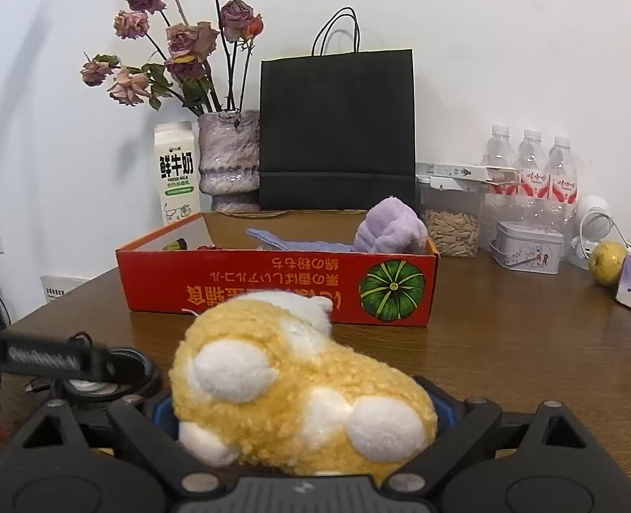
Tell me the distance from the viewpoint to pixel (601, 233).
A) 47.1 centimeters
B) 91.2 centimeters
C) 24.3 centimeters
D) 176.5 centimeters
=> A
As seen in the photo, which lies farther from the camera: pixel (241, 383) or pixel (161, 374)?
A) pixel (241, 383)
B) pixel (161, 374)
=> B
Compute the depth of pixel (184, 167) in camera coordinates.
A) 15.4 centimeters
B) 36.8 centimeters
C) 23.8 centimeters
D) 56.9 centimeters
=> D
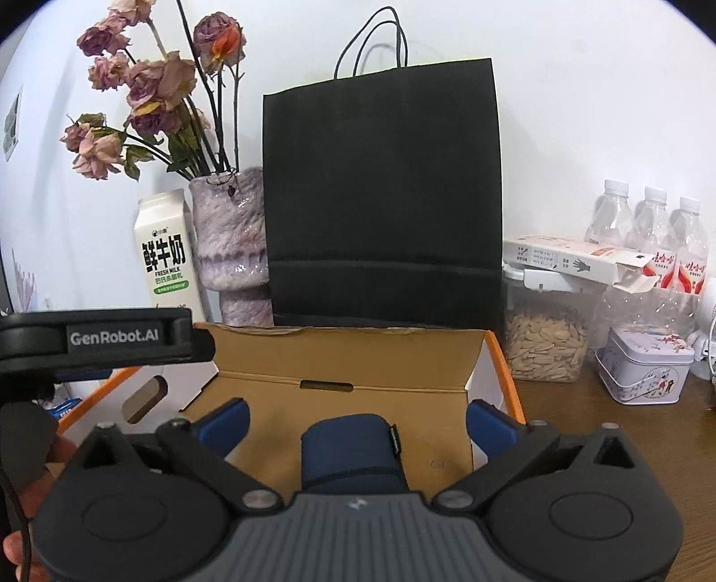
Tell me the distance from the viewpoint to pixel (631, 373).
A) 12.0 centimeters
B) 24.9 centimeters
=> B
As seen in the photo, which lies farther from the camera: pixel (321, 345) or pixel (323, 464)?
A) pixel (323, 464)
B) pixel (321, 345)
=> B
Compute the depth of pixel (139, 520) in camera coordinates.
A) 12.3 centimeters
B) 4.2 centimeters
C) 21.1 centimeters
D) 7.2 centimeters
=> B
